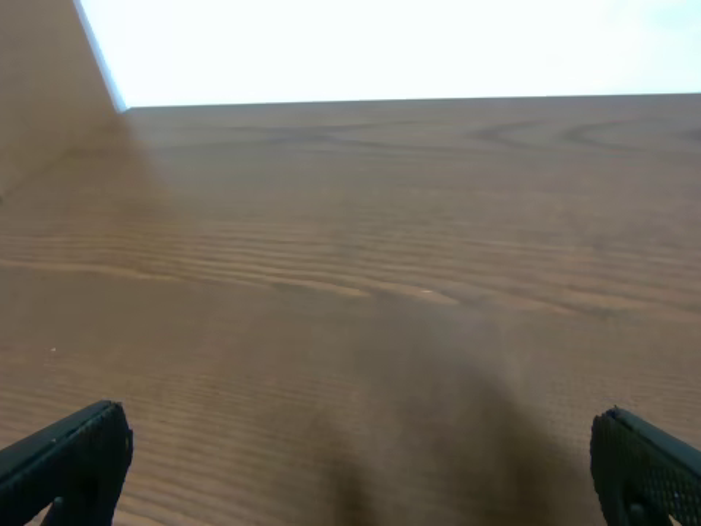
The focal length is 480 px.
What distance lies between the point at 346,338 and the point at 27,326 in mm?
251

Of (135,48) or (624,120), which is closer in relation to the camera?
(624,120)

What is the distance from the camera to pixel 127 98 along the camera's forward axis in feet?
2.303

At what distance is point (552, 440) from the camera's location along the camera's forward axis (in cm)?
23.9

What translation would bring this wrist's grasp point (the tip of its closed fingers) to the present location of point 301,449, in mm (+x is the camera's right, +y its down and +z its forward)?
(-28, 67, 161)

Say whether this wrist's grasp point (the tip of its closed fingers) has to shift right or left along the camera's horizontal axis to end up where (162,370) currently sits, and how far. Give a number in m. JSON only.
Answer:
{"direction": "left", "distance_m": 0.124}

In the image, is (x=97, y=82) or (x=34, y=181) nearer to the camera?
(x=34, y=181)

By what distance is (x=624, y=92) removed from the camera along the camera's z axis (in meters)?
0.521

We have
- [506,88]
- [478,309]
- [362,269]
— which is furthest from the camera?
[506,88]

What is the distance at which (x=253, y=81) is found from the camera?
0.629 m

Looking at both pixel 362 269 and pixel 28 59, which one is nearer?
pixel 362 269

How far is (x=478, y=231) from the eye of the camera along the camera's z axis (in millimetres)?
375

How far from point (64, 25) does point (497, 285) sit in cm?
62.3

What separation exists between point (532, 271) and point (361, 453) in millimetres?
177

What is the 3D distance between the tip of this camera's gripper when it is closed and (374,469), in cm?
16.4

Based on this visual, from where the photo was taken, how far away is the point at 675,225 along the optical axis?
0.347 metres

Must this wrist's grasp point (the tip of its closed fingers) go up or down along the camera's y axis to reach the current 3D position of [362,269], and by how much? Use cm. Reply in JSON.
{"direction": "up", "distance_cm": 2.9}

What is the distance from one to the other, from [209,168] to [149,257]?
151 millimetres

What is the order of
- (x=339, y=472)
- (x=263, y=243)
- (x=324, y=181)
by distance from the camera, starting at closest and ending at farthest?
(x=339, y=472), (x=263, y=243), (x=324, y=181)

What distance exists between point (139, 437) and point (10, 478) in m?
0.235

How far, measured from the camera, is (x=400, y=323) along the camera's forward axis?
1.030 feet

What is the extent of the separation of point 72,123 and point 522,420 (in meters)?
0.644

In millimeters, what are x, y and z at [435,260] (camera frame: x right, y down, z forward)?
(64, -2, 356)

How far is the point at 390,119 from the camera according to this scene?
1.822 feet

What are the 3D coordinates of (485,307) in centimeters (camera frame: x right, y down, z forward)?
(9.0, 3.0, 31.4)

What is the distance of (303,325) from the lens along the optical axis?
32.6cm

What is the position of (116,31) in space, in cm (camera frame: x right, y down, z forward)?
(-31.3, -31.0, 63.8)
